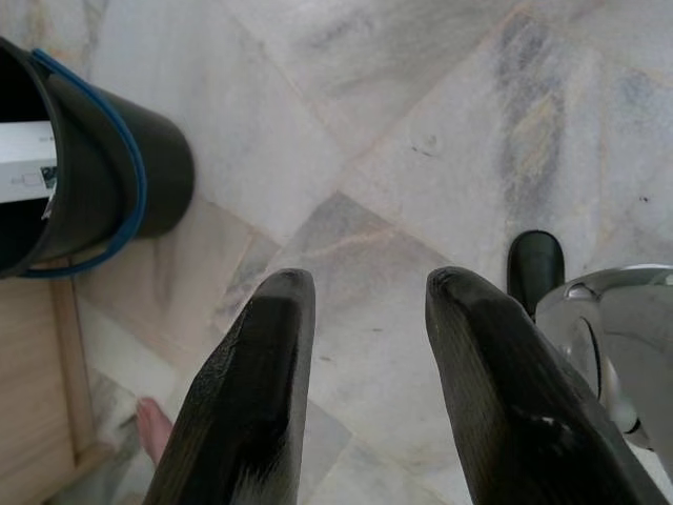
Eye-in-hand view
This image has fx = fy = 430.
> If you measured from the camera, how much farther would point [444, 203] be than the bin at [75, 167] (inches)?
5.7 inches
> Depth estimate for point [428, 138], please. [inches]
23.8 inches
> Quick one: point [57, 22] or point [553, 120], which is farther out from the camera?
point [57, 22]
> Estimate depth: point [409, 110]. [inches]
23.9 inches
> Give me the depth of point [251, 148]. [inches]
27.0 inches
